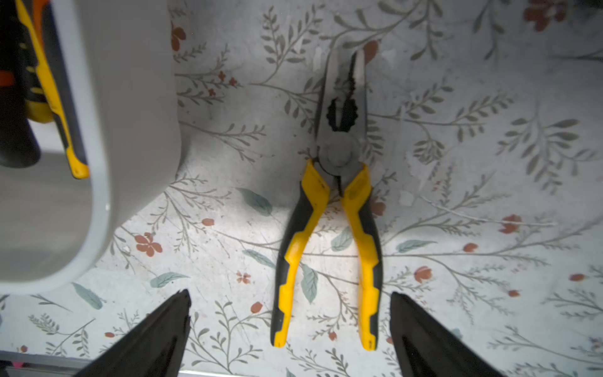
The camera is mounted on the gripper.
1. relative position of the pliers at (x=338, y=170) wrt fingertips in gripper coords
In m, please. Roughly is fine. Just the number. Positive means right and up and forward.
+0.02, +0.05, +0.04
